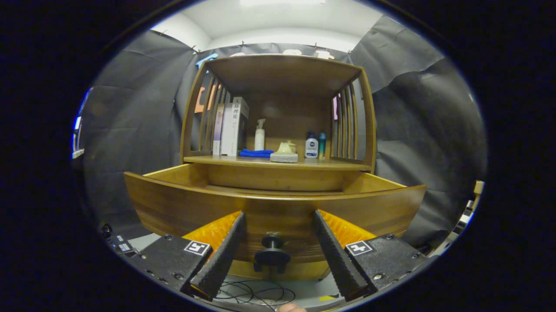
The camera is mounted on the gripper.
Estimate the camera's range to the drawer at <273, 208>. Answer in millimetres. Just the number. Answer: 141
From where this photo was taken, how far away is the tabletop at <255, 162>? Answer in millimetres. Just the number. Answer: 336
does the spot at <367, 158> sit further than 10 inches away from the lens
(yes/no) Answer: yes
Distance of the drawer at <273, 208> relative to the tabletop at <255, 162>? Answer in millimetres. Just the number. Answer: 208
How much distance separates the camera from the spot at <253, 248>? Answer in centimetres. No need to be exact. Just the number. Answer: 14
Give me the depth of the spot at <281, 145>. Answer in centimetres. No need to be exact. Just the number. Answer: 38
